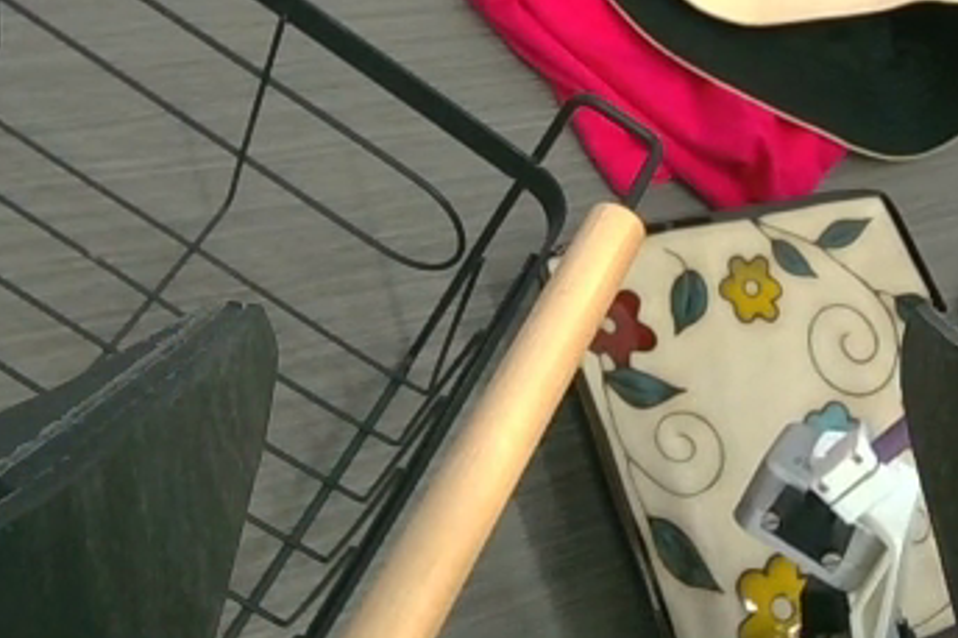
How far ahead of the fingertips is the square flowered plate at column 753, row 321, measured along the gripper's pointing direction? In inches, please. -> Around 7.9 inches forward.
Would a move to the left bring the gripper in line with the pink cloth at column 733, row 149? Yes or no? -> no
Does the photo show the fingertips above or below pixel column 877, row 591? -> In the photo, the fingertips are above pixel column 877, row 591.
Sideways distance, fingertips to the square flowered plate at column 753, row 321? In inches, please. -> Looks like 2.8 inches to the right.
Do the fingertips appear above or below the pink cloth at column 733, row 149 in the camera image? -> The fingertips appear below the pink cloth at column 733, row 149 in the camera image.
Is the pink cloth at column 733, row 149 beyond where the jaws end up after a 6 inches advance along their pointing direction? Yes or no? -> yes
